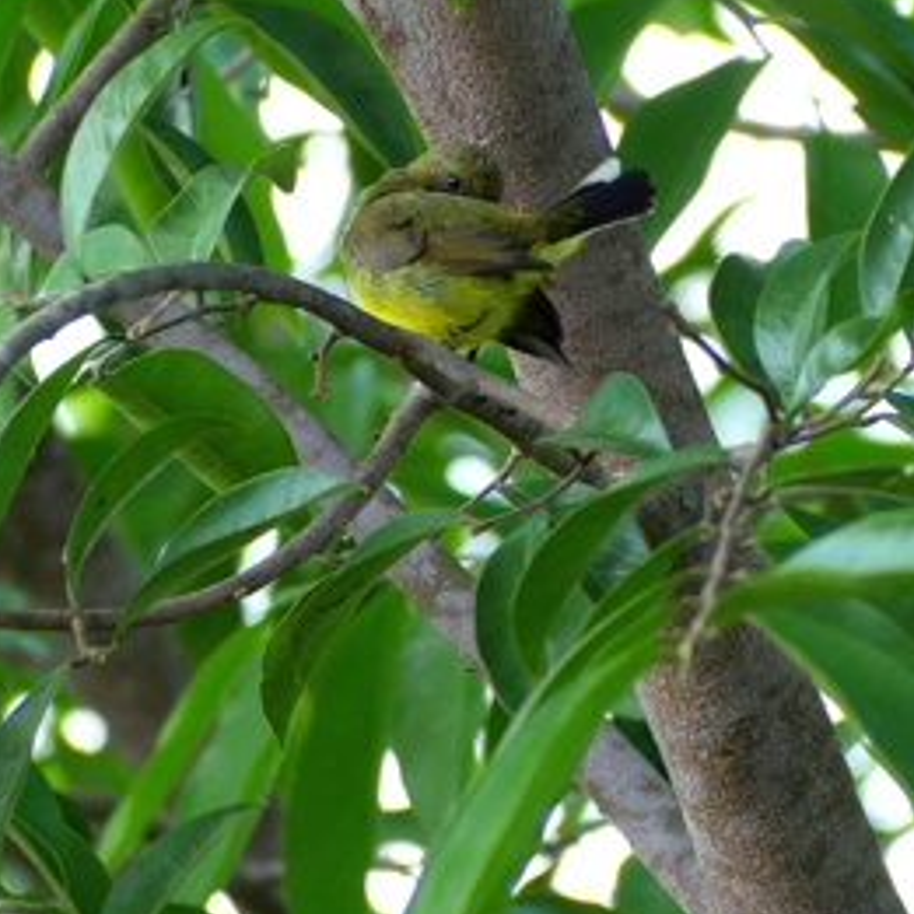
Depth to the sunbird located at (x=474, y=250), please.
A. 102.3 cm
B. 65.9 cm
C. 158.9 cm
A.
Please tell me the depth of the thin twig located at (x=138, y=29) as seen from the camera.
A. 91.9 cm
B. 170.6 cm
A.
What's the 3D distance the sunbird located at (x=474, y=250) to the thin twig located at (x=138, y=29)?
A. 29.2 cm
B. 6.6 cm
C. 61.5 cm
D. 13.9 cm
D.
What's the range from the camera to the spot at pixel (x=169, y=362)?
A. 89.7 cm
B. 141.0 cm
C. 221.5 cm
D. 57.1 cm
A.
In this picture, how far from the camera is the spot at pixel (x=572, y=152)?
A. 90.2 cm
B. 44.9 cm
A.
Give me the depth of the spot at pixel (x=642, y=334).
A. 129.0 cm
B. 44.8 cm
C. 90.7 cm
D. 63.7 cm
C.
